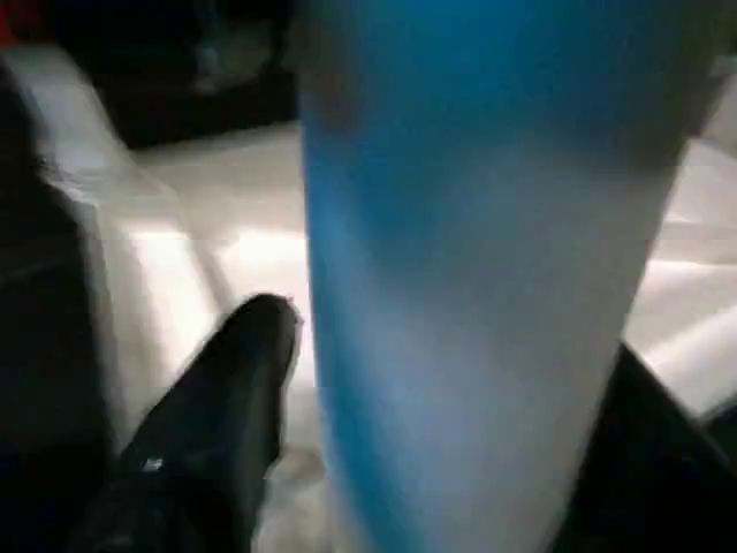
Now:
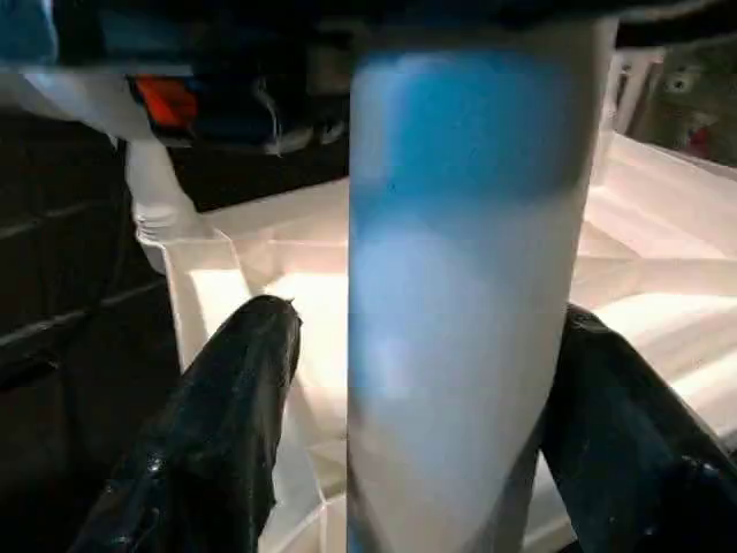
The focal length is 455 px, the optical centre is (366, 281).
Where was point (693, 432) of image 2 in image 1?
on the gripper
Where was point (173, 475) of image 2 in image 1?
on the gripper
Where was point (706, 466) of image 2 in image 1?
on the gripper
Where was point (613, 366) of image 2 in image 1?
on the gripper
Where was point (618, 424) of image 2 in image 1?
on the gripper
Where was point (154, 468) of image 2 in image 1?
on the gripper
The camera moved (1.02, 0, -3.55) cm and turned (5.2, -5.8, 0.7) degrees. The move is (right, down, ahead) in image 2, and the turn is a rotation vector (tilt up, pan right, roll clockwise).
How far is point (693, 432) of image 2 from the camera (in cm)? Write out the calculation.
Match in image 1: it moves with the camera, so can't triangulate
Estimated depth ≈ 6.0 cm
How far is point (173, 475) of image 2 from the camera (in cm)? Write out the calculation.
Match in image 1: it moves with the camera, so can't triangulate
Estimated depth ≈ 5.4 cm
